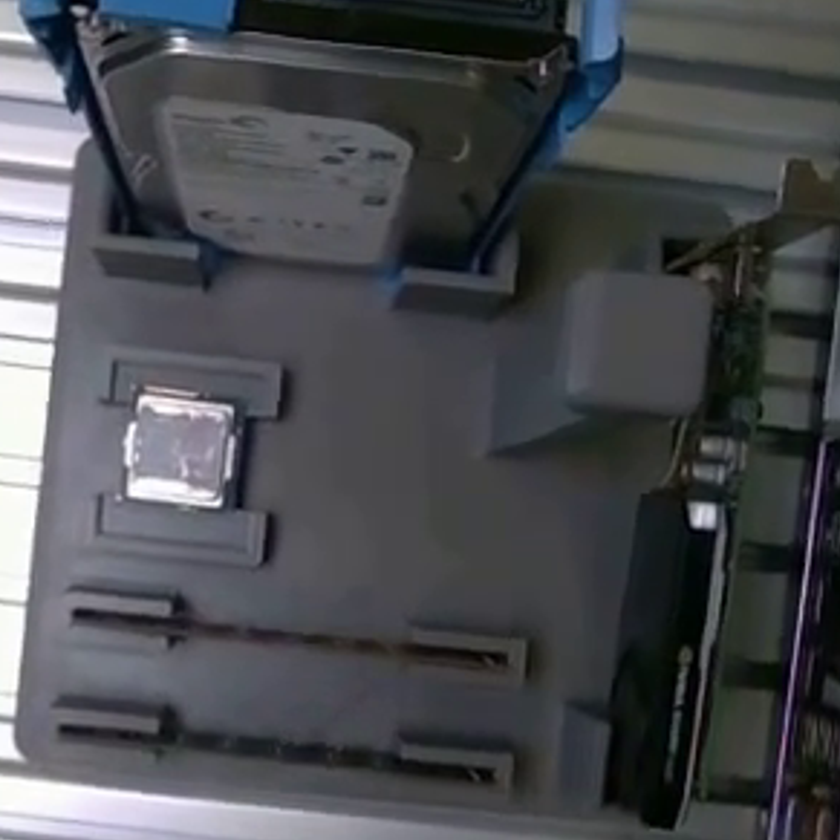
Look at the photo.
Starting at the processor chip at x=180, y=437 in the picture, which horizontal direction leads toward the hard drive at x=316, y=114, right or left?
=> right
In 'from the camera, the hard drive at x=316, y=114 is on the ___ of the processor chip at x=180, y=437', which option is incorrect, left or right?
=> left
